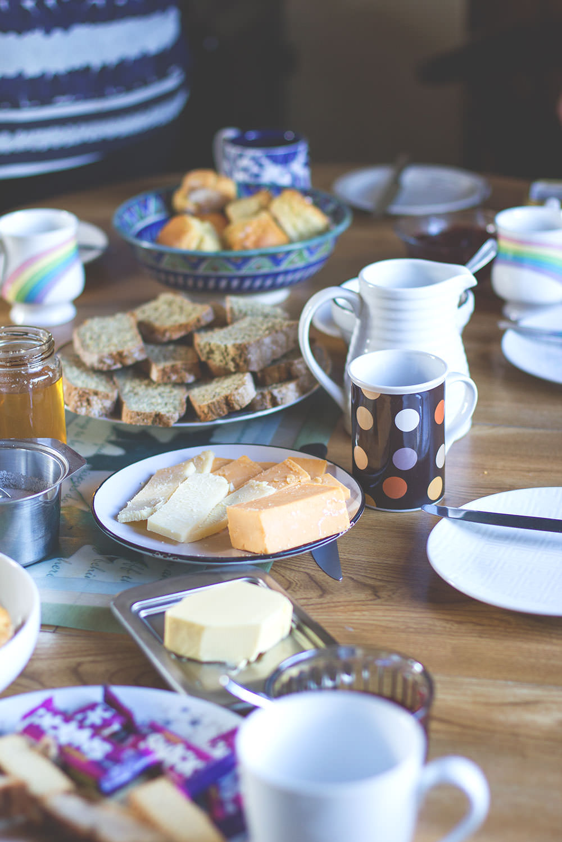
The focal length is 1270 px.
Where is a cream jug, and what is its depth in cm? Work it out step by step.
Location: (399, 318)
Opposite edges: (302, 352), (475, 283)
Size in the image = √((475 - 302)² + (352 - 283)²) = 186 px
Actual size ≈ 15.7 cm
Distance from the camera = focal length × actual size / size in the image = 1270 × 15.7 / 186 = 107.2 cm
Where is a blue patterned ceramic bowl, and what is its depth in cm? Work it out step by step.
Location: (224, 262)
Opposite edges: (118, 232), (329, 256)
Size in the image = √((329 - 118)² + (256 - 232)²) = 212 px
Actual size ≈ 23.1 cm
Distance from the camera = focal length × actual size / size in the image = 1270 × 23.1 / 212 = 138.4 cm
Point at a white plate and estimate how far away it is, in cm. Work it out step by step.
Location: (208, 545)
Opposite edges: (94, 513), (362, 498)
Size in the image = √((362 - 94)² + (513 - 498)²) = 268 px
Actual size ≈ 20.3 cm
Distance from the camera = focal length × actual size / size in the image = 1270 × 20.3 / 268 = 96.2 cm
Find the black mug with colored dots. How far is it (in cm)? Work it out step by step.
Location: (404, 426)
Opposite edges: (398, 510), (409, 350)
Size in the image = √((409 - 398)² + (510 - 350)²) = 160 px
Actual size ≈ 12.6 cm
Distance from the camera = focal length × actual size / size in the image = 1270 × 12.6 / 160 = 100.0 cm
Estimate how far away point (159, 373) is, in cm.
119.2
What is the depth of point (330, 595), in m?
0.910
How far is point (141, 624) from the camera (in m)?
0.848
